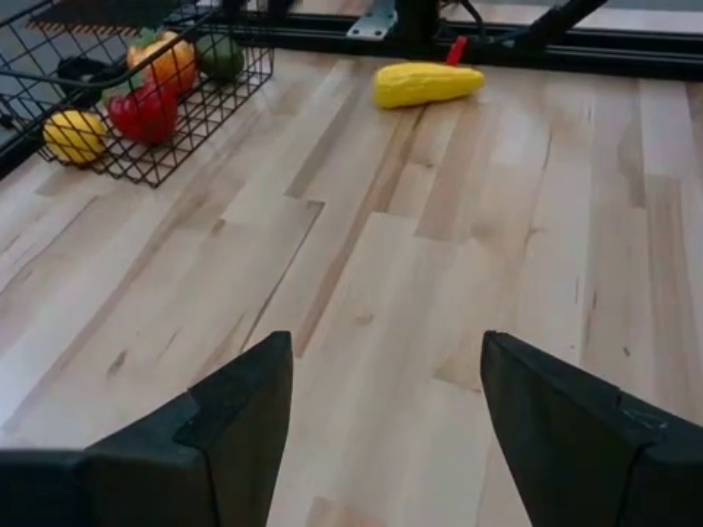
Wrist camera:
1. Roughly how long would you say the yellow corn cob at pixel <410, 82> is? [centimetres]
Somewhere around 11.8 centimetres.
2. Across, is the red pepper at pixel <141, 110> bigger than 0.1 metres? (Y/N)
N.
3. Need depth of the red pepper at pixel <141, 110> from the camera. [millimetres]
Maybe 481 millimetres.
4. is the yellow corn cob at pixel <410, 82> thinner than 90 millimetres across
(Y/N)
Y.
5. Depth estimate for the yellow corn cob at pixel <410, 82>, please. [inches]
Estimated at 19.8 inches.
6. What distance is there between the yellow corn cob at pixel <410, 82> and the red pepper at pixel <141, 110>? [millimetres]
It comes to 281 millimetres.
